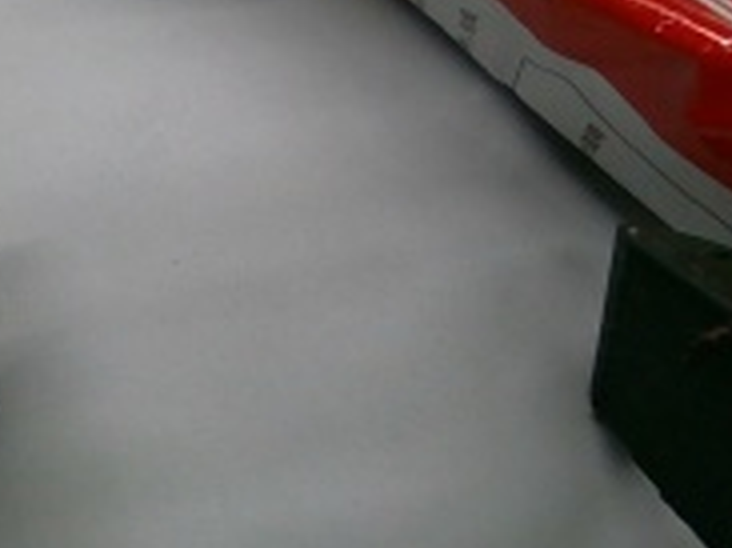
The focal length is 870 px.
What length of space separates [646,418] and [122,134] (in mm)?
76

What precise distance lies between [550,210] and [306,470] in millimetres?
50

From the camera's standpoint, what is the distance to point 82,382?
0.347 feet

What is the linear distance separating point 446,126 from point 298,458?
5.3 cm

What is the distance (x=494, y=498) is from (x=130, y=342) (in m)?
0.048

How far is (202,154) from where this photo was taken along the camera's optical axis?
12.1cm

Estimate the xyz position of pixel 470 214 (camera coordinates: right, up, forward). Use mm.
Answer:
(14, 8, 124)

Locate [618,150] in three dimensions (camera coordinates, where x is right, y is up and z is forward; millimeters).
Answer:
(30, 16, 114)

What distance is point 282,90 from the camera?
12.8cm

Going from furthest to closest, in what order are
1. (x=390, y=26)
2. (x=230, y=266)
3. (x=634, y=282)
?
(x=390, y=26)
(x=230, y=266)
(x=634, y=282)

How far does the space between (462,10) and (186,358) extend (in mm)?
58

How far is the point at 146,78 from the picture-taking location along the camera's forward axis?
0.125 meters

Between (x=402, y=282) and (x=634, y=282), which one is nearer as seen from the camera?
(x=634, y=282)

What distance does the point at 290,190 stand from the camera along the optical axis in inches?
4.76

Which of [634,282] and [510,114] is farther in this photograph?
[510,114]

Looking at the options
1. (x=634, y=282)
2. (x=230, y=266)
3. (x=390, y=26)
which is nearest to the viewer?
(x=634, y=282)

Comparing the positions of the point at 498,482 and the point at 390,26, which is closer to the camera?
the point at 498,482

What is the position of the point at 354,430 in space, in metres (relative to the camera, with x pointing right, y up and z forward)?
(-0.002, -0.019, 0.109)

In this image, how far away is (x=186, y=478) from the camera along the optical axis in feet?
0.339

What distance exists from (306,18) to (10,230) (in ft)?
0.184

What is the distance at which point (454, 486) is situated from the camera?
0.354 feet

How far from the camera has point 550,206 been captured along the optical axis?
0.413 ft

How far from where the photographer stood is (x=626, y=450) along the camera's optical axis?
0.357 feet
